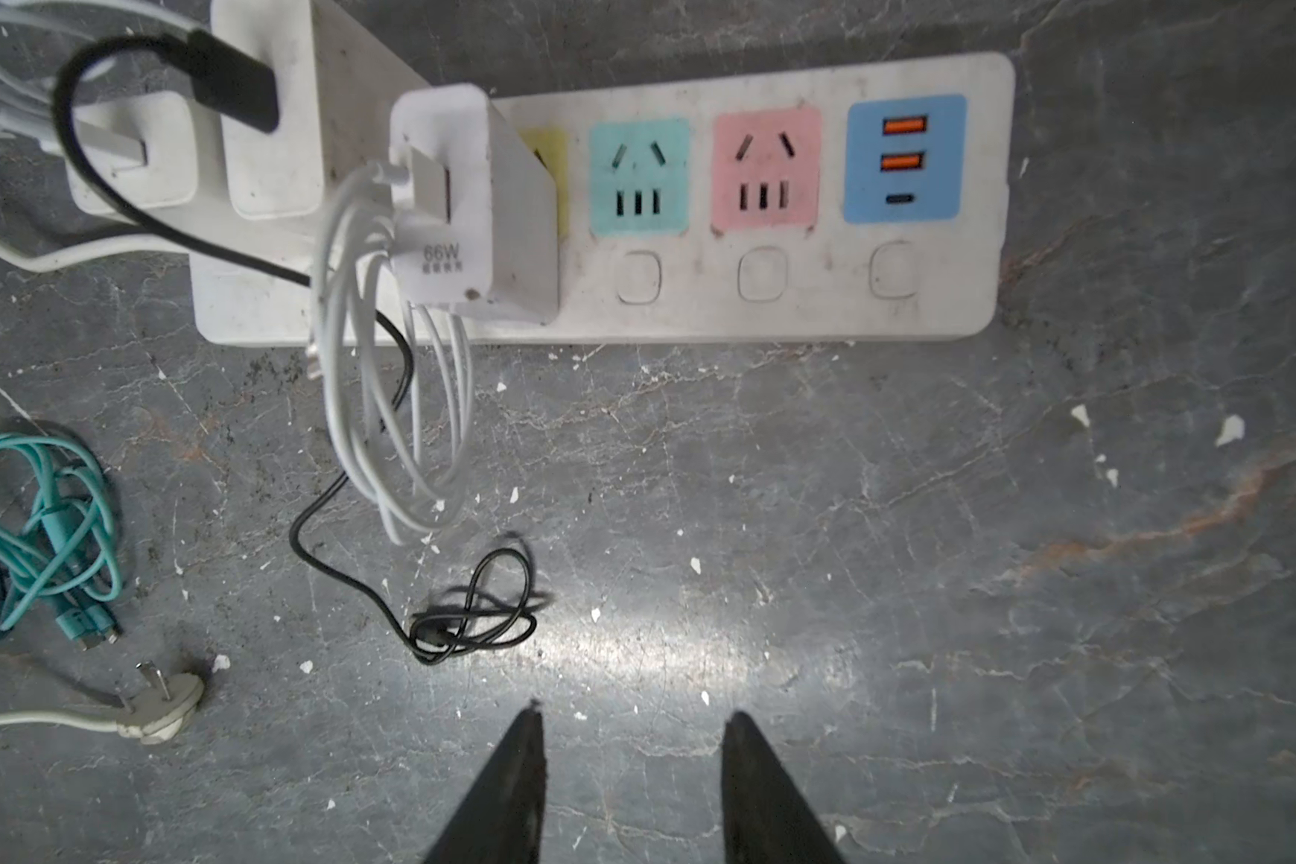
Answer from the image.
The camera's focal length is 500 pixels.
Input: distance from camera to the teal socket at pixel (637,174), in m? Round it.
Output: 0.17 m.
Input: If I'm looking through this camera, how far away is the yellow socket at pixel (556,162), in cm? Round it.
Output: 17 cm.
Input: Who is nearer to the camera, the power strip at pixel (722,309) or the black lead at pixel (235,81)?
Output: The black lead.
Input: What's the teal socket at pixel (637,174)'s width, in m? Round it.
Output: 0.03 m.
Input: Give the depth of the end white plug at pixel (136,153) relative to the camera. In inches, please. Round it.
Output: 5 in.
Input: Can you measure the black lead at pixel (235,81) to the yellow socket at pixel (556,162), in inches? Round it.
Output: 3 in.
